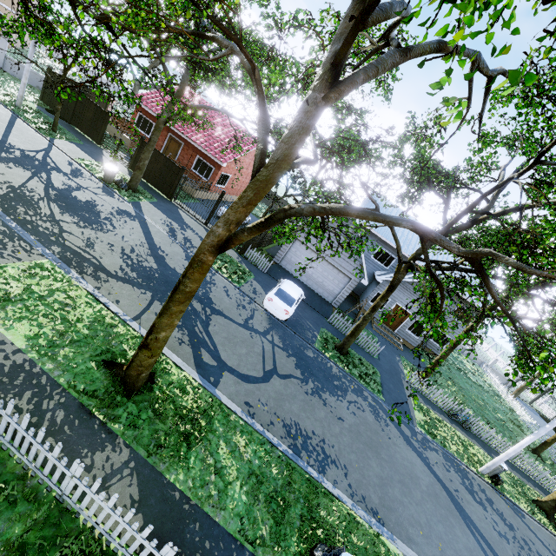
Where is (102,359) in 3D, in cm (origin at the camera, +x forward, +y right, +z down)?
(759, -480, 222)

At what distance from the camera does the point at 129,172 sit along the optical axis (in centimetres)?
2016

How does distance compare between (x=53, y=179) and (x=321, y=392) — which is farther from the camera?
(x=53, y=179)

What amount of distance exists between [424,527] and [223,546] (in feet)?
25.4

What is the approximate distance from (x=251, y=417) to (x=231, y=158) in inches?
856

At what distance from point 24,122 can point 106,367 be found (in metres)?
19.0

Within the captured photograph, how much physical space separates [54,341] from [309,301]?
1494cm

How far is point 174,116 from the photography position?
16.9 metres

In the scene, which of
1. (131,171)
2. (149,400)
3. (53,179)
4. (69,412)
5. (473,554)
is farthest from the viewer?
(131,171)

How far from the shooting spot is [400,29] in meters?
10.4

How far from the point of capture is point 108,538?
15.7ft

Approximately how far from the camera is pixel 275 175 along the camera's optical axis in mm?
5082

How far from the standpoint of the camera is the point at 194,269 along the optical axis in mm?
5879

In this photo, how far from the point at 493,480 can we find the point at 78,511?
61.9ft

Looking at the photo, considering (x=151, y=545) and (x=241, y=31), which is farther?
(x=241, y=31)

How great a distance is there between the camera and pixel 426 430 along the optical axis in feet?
49.5

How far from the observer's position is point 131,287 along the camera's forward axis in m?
10.7

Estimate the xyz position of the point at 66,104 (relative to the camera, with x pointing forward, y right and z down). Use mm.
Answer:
(20859, -15873, -13005)

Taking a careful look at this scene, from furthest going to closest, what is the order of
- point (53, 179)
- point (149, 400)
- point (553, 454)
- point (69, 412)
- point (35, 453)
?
point (553, 454) → point (53, 179) → point (149, 400) → point (69, 412) → point (35, 453)

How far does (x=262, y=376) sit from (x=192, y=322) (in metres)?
3.51

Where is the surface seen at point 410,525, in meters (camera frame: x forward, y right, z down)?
(9.23, 4.40, 8.21)

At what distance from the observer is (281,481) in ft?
25.6

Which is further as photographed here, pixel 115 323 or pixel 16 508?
pixel 115 323
